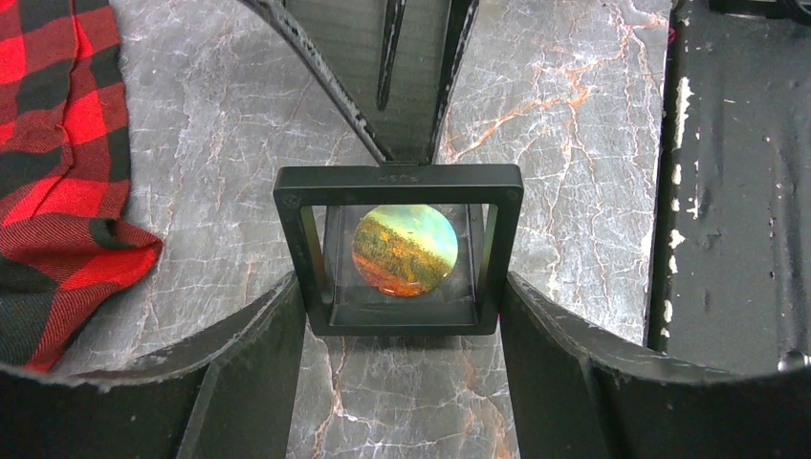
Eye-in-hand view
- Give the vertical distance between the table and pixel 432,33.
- It's 8.0 centimetres up.
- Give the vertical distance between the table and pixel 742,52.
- It's 0.0 centimetres up.
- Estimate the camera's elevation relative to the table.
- The camera is at 17.3 centimetres.
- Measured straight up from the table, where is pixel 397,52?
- It's 7.9 centimetres up.
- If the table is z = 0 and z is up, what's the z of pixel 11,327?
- It's 4.5 centimetres up.
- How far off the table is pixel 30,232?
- Its height is 3.3 centimetres.
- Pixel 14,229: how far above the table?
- It's 3.2 centimetres up.
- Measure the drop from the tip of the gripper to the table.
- I'd estimate 3.2 centimetres.
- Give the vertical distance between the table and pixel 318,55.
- It's 8.7 centimetres up.
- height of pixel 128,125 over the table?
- Its height is 0.0 centimetres.
